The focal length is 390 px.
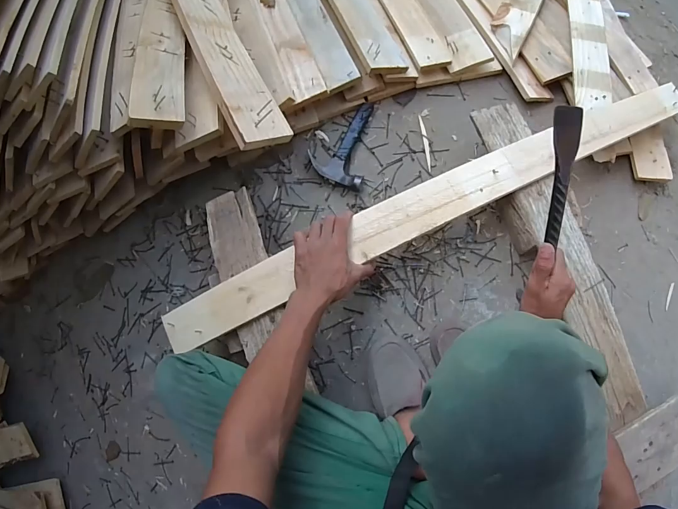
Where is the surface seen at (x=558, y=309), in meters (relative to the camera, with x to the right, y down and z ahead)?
(0.267, 0.068, 0.419)

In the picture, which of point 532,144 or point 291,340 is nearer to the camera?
point 291,340

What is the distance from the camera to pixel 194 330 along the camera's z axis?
61.2 cm

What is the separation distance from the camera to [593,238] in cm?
67.0

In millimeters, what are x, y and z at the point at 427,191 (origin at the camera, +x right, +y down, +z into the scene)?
(142, -102, 610)

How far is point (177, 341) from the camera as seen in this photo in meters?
0.618

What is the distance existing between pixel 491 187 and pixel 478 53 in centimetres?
36.2

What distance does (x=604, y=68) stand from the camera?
649 mm

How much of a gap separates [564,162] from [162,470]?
0.932 metres

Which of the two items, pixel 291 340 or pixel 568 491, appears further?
pixel 291 340

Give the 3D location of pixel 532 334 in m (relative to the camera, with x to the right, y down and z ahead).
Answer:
(0.103, 0.043, 0.187)

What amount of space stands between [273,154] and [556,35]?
2.395 ft

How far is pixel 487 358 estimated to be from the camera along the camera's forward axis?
7.18 inches

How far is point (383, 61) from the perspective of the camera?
27.63 inches

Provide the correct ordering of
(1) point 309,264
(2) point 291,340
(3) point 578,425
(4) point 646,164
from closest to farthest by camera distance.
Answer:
(3) point 578,425, (2) point 291,340, (1) point 309,264, (4) point 646,164

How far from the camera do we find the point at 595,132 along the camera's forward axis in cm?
59.9

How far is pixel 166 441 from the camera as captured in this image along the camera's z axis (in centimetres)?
71.5

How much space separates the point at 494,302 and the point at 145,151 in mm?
725

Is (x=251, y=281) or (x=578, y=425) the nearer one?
(x=578, y=425)

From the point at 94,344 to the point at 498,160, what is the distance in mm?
970

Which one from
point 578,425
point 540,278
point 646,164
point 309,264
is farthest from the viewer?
point 646,164

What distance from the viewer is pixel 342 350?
0.688 meters

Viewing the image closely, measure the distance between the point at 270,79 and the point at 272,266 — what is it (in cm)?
37.4
